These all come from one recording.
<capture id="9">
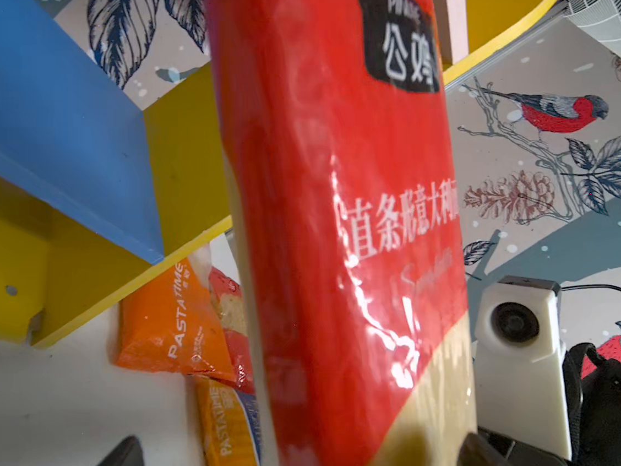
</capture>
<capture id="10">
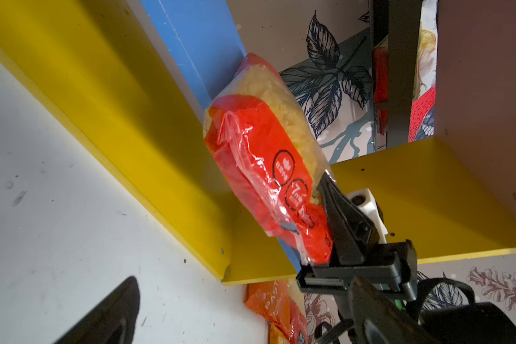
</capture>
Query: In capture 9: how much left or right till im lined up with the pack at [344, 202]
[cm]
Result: right: 1.0 centimetres
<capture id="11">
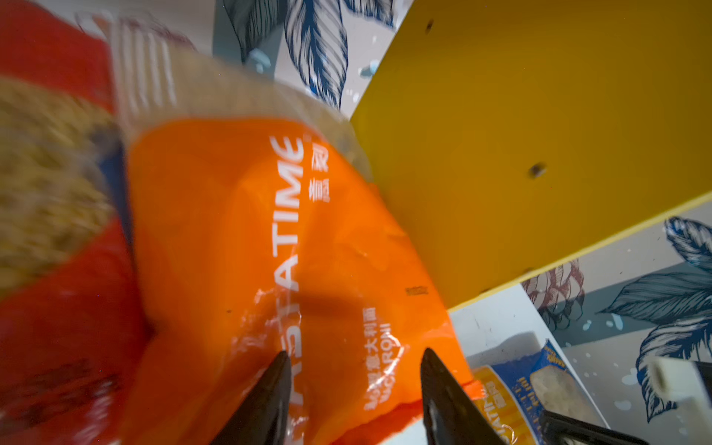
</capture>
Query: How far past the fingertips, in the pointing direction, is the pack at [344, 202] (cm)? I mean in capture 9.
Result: 1.1 centimetres
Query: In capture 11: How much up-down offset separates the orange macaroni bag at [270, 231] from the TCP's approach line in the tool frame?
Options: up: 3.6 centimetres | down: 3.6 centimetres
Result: up: 3.6 centimetres
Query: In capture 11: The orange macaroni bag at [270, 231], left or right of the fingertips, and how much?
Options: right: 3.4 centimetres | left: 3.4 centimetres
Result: left: 3.4 centimetres
